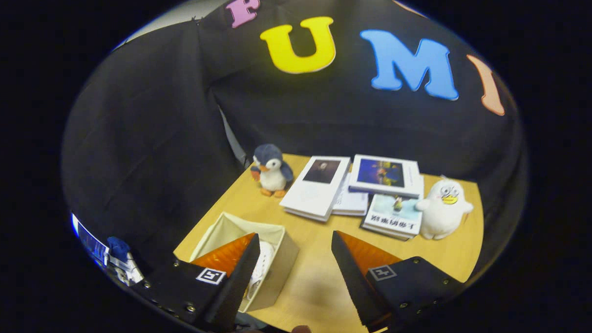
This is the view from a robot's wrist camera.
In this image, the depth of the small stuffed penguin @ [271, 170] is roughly 56 centimeters.
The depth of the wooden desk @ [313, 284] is 32 centimeters.
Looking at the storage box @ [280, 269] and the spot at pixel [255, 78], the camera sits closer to the storage box @ [280, 269].
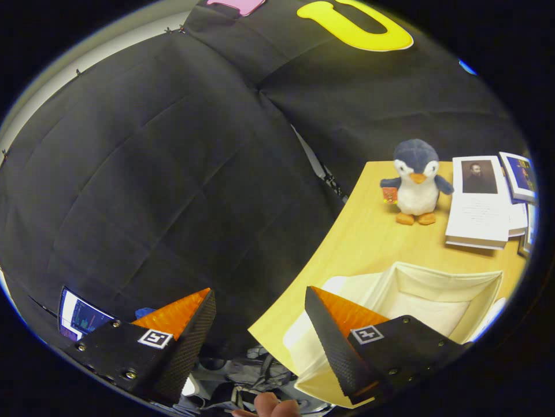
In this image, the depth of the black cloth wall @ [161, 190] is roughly 58 centimeters.
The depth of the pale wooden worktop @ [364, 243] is 47 centimeters.
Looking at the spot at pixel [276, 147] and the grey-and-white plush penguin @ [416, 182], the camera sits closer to the grey-and-white plush penguin @ [416, 182].
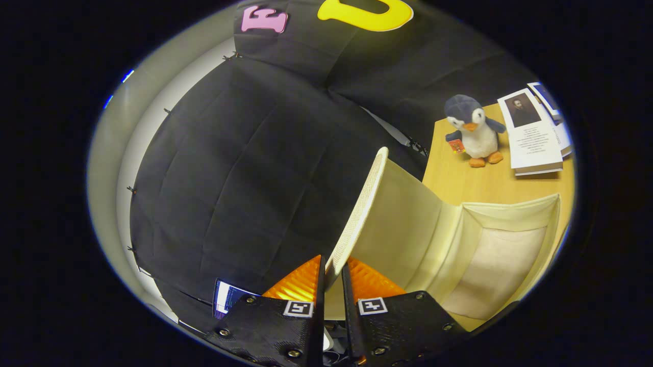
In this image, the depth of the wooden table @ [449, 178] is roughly 45 centimeters.
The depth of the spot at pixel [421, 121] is 75 centimeters.
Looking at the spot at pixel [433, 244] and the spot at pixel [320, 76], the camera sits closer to the spot at pixel [433, 244].
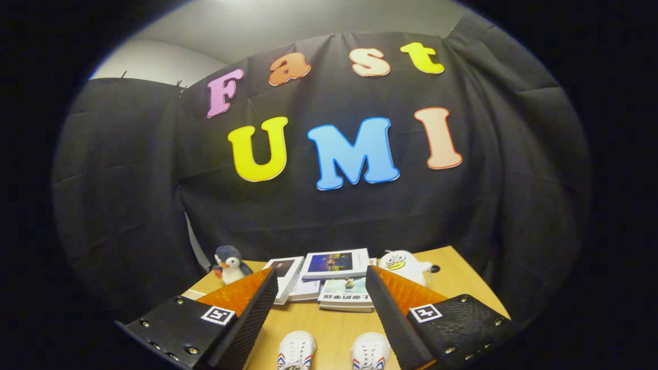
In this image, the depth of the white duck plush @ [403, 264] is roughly 44 centimeters.
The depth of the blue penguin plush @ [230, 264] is 56 centimeters.
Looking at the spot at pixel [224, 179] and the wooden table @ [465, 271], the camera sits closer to the wooden table @ [465, 271].
